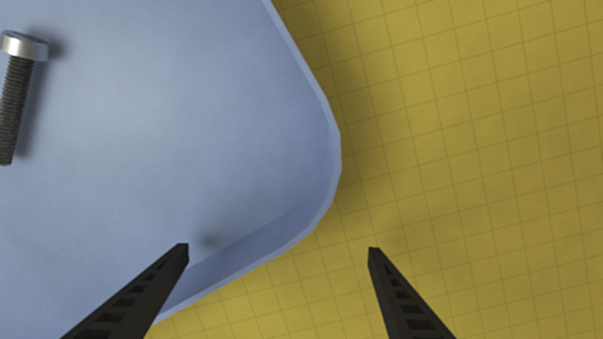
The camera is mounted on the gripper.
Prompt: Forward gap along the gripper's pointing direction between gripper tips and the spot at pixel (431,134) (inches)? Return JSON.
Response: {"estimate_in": 0.6}

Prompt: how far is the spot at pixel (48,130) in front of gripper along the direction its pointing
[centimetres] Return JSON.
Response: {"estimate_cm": 0.9}

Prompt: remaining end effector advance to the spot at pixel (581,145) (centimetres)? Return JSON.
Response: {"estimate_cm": 1.6}

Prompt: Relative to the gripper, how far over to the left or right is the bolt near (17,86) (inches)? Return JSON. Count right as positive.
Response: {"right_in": -3.6}

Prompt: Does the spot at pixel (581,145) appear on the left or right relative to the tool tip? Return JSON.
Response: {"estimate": "right"}

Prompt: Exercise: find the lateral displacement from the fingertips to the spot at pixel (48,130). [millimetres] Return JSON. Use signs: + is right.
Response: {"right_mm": -90}

